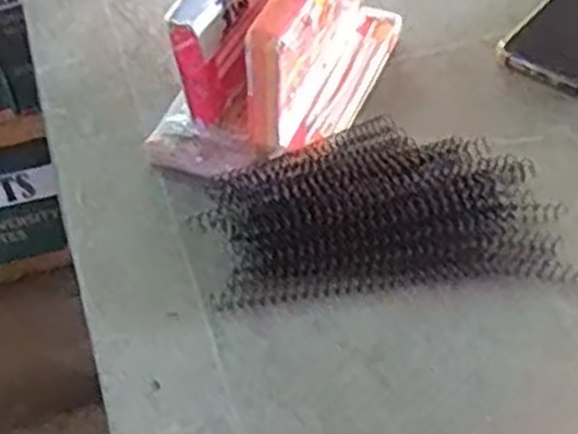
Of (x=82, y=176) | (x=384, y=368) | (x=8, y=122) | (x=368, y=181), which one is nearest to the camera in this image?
(x=384, y=368)

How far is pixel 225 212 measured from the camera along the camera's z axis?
1.714 ft

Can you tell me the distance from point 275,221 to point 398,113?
14.0 cm

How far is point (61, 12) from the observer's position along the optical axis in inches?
29.57

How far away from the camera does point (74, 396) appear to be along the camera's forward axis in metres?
1.454

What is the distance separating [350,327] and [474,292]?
77 millimetres

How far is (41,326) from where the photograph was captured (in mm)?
1586

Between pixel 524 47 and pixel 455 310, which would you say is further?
pixel 524 47

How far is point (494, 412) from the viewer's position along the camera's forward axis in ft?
1.496

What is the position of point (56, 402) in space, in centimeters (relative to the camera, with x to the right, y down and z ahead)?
(-39.9, 31.9, 145.5)

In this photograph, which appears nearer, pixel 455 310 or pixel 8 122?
pixel 455 310

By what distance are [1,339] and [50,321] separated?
0.129m

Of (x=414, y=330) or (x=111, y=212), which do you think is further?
(x=111, y=212)

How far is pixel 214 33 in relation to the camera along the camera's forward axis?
531 mm

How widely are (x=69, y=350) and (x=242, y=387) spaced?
3.601 feet

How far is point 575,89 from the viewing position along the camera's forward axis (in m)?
0.614

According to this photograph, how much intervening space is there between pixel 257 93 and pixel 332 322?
5.75 inches

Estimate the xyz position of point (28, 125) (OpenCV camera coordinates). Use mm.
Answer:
(-404, -141, 1314)

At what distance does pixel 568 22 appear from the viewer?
0.659m

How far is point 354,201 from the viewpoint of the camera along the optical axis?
51.9 cm

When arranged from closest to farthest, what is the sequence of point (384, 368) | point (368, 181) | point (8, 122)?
point (384, 368) → point (368, 181) → point (8, 122)

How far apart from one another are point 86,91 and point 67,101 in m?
0.019

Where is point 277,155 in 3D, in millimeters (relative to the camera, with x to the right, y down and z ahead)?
(-7, -40, 550)
